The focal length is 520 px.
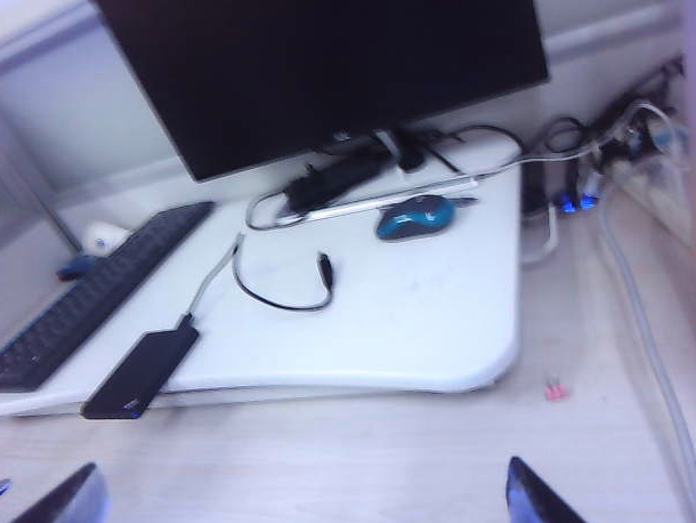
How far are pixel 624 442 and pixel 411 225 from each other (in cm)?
29.8

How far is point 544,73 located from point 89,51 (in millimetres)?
743

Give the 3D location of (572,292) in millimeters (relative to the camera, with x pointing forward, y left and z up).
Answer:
(509, -221, -31)

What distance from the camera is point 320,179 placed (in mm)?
782

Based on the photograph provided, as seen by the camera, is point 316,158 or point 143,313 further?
point 316,158

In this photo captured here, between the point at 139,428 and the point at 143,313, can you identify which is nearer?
the point at 139,428

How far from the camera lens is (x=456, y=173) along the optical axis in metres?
0.689

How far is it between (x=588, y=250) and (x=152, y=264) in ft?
2.020

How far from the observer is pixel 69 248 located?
1.126 m

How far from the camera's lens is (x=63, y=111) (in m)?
0.968

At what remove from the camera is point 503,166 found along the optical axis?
654 millimetres

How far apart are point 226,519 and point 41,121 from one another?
874 millimetres

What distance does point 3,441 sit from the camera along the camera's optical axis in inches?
26.66

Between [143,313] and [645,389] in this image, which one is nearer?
[645,389]

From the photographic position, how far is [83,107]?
953 millimetres

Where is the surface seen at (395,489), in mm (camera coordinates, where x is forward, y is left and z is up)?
(405, -37, -177)

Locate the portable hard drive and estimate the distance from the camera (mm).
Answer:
(139, 373), 553 mm

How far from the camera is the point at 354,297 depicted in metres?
0.541

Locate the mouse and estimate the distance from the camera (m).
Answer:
(415, 217), 0.575 m
